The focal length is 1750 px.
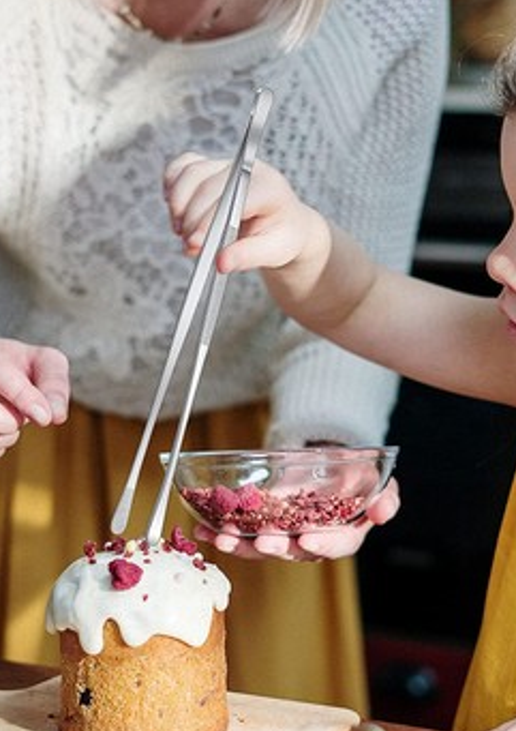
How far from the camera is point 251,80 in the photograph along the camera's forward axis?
4.82ft

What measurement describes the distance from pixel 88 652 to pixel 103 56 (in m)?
0.62

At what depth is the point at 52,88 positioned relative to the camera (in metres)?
1.47

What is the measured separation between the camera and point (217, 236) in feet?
3.64

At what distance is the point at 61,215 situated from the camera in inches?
58.2

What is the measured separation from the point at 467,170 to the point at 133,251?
1.31m

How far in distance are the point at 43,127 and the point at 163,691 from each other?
61cm

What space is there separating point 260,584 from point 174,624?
1.74 feet

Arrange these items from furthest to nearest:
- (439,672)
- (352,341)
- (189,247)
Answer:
1. (439,672)
2. (352,341)
3. (189,247)

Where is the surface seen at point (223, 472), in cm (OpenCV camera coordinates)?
(-2, 7, 117)

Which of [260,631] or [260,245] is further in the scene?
[260,631]

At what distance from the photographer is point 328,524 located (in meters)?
1.15

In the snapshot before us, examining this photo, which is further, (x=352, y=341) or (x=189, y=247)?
(x=352, y=341)

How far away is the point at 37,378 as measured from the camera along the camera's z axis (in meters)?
1.18

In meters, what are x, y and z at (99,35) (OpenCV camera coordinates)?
(-0.13, -0.28, 1.46)

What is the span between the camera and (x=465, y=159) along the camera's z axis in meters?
2.71

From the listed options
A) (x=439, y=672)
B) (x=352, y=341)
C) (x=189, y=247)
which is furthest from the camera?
(x=439, y=672)

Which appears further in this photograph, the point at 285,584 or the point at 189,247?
the point at 285,584

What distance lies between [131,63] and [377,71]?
209 millimetres

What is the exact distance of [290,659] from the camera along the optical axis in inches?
60.9

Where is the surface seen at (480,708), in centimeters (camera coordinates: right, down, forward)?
(15, 23, 119)

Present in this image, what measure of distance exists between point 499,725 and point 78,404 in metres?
0.57

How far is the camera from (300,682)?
155 centimetres
